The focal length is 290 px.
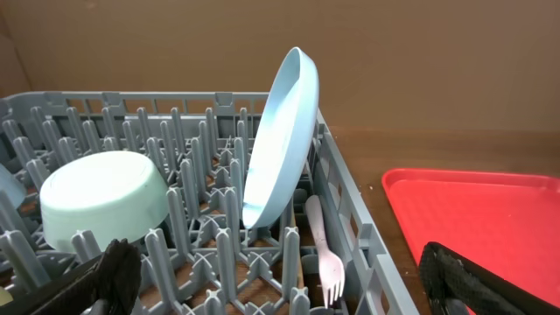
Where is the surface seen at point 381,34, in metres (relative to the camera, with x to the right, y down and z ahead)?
(0.187, -0.232, 0.528)

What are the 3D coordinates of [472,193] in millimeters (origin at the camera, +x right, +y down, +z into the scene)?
(282, 52, 413)

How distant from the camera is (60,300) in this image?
63 millimetres

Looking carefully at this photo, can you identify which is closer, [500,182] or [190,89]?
[500,182]

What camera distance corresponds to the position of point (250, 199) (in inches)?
13.01

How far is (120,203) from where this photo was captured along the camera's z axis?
24.5 centimetres

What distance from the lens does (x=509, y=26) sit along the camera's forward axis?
20.17 inches

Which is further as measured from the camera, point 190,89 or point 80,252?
point 190,89

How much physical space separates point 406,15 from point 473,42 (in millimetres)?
143

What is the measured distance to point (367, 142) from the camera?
55.7 centimetres

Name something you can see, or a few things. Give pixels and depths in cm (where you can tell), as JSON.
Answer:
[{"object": "round pale blue plate", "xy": [282, 139]}, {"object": "white fork", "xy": [325, 248], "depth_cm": 26.5}]

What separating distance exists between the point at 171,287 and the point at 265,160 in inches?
6.75

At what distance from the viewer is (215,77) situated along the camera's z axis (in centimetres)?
57.8

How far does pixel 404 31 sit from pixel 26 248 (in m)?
0.607

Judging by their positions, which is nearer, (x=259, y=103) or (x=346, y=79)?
(x=259, y=103)

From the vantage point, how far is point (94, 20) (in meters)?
0.531

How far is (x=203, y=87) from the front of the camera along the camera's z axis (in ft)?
1.932

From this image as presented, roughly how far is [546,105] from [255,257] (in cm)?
68.7
